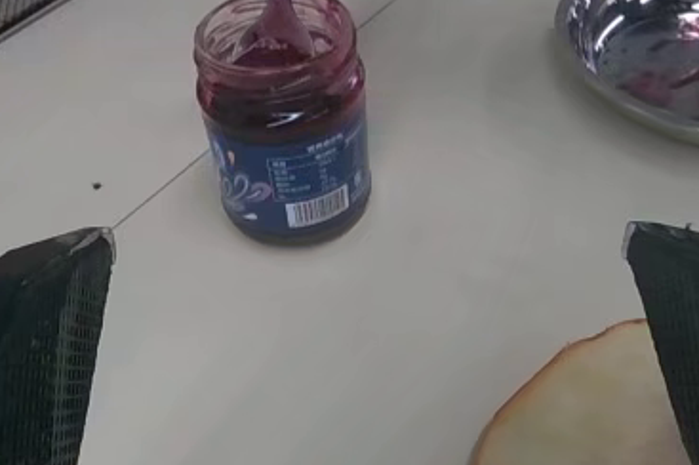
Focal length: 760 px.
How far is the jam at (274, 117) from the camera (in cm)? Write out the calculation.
Actual size ≈ 5.2 cm
Endpoints: (206, 122), (364, 112)
Size in pixels = √((364 - 206)² + (122 - 112)²) = 158 px
Distance = focal length × actual size / size in pixels = 760 × 5.2 / 158 = 25.0 cm
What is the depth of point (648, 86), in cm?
32.3
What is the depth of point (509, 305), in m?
0.249
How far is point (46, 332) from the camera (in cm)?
7.7
